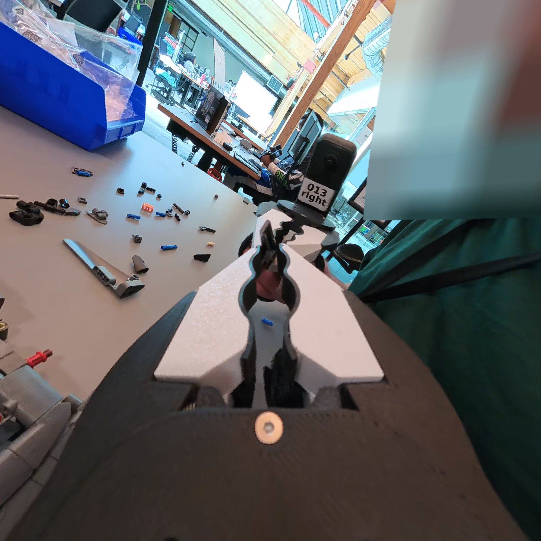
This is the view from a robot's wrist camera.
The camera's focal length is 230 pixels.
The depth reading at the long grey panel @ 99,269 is 21.4 centimetres.
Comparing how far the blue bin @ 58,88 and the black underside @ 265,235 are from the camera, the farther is the blue bin.
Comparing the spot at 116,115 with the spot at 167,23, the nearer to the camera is the spot at 116,115.
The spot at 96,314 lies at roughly 19.1 centimetres from the camera.
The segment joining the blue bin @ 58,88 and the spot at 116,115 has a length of 10.8 centimetres.
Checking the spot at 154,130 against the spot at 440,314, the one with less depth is the spot at 440,314.
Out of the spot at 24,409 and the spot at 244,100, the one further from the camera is the spot at 244,100.
